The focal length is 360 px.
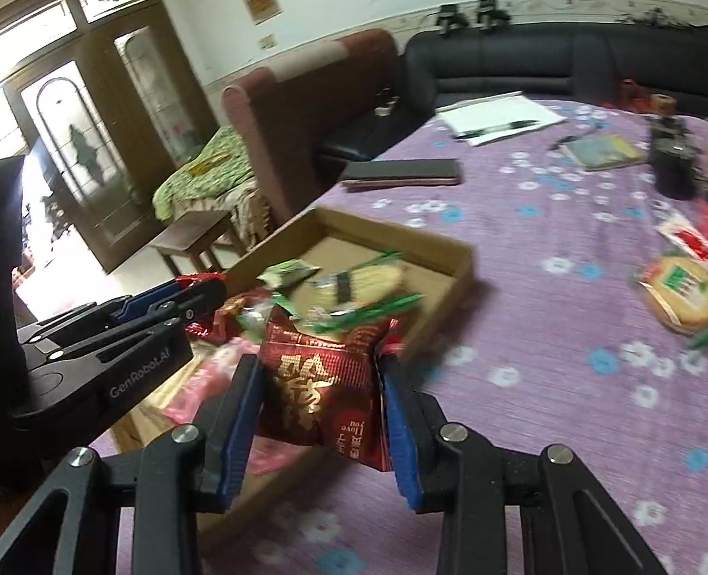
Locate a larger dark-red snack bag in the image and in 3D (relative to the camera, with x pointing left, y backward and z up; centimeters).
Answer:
(322, 385), at (0.9, -11.0, -3.1)

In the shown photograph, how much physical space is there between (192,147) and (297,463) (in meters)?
3.392

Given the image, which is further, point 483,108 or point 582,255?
point 483,108

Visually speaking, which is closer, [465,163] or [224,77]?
[465,163]

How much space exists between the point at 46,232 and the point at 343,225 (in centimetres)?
420.6

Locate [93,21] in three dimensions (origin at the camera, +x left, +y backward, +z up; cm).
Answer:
(211.5, -179.0, 221.1)

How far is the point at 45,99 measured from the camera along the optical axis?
5.742 feet

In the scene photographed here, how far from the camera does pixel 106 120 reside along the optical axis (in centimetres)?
222.6

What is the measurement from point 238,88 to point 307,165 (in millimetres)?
439

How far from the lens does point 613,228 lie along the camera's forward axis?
287mm

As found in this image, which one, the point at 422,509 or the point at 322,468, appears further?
the point at 322,468

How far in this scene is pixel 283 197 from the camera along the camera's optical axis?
143.7 centimetres

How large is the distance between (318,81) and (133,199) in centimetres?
218.1

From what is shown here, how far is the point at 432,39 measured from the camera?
133.6 cm

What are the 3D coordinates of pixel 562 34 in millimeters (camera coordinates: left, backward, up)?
(-846, -976, 953)

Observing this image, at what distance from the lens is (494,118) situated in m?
0.545

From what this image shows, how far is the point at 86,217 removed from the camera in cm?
233.1

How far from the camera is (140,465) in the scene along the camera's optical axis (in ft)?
0.196
